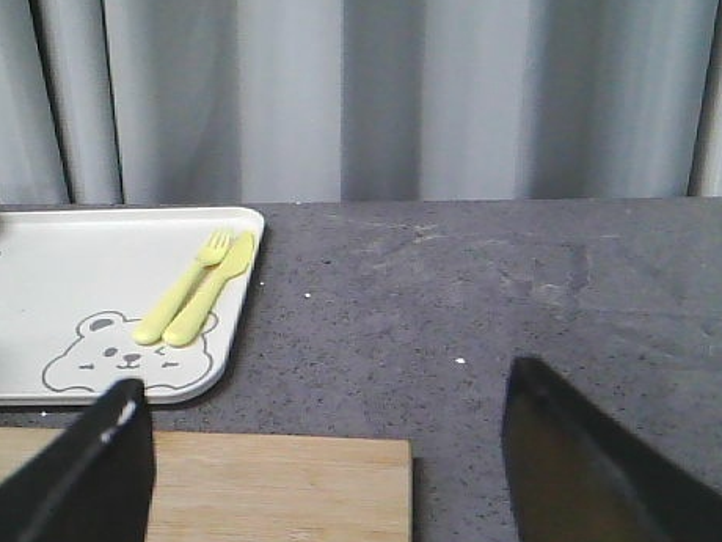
[request] Quick one: pixel 625,113 nearer the lens than pixel 357,487? Return a boolean.
[reply] false
[request] How far from the camera would you say pixel 209,55 is?
[reply] 722 millimetres
[request] Between pixel 357,487 and pixel 534,217, what's the distance?
[reply] 366 millimetres
[request] What's the distance to pixel 433,487 from the camera position?
[reply] 427 millimetres
[request] what is distance of pixel 27,107 to the camera
[reply] 702 millimetres
